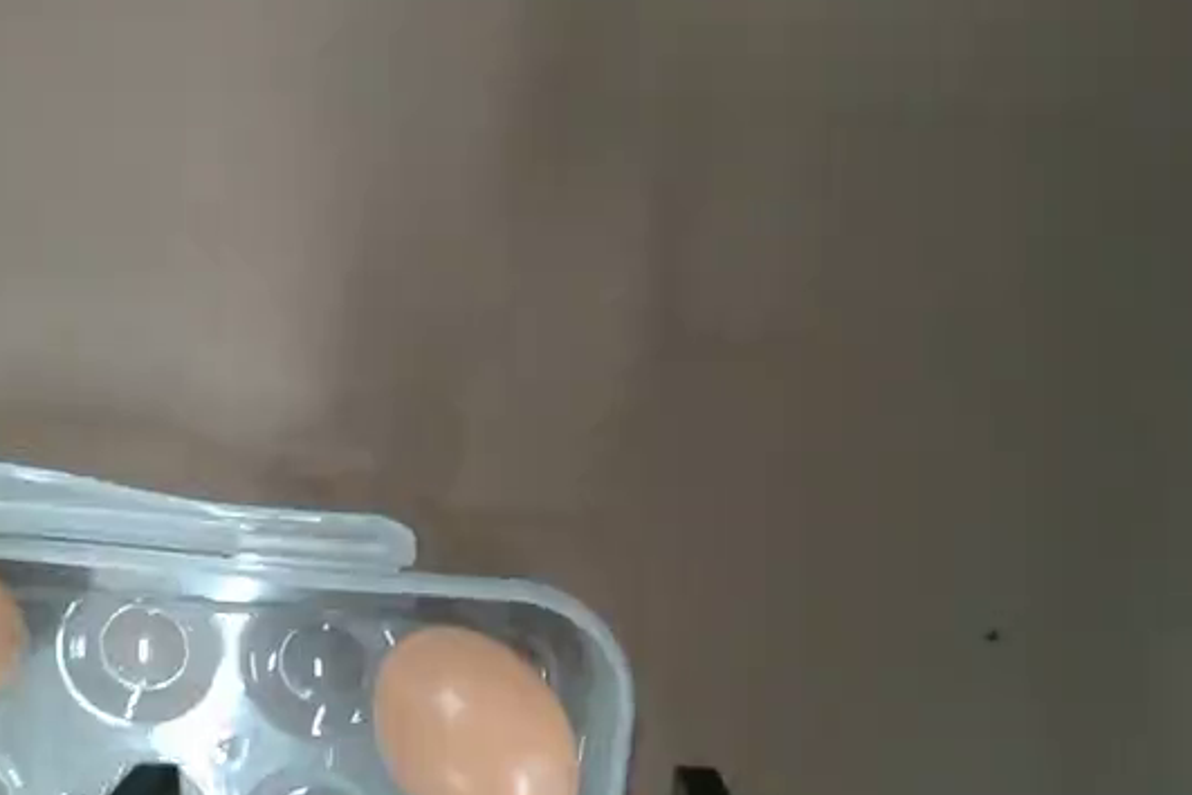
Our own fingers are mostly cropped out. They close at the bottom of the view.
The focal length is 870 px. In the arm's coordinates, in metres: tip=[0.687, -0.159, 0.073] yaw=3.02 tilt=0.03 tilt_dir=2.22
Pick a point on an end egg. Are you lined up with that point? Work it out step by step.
End egg: pixel (474, 737)
Where the gripper would land: (439, 702)
Offset right in the picture ≈ 0.008 m
Offset up in the picture ≈ -0.007 m
Picture right, in the arm's axes = (cos(yaw), sin(yaw)) = (cos(3.02), sin(3.02)) = (-0.993, 0.121)
Picture up, in the arm's axes = (-sin(yaw), cos(yaw)) = (-0.121, -0.993)
Move = offset right × picture right + offset up × picture up = 0.008 × (-0.993, 0.121) + (-0.007) × (-0.121, -0.993) = (-0.007, 0.008) m
Target = tip + move = (0.687, -0.159) + (-0.007, 0.008) = (0.680, -0.151) m
Length of the move = √((-0.007)² + 0.008²) = 0.011 m
Lined up (within 0.02 m)? 0.011 < 0.02, so yes
